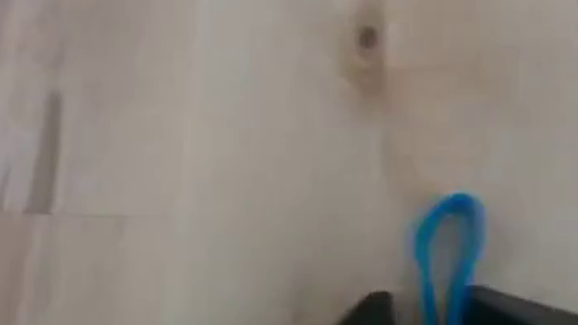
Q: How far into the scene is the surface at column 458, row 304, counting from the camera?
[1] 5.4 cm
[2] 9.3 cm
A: [2] 9.3 cm
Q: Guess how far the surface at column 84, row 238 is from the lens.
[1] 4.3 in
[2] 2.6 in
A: [1] 4.3 in
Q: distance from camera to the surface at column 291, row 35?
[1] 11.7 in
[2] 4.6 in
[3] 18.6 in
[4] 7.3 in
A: [2] 4.6 in
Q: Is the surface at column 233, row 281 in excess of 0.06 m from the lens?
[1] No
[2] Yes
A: [2] Yes
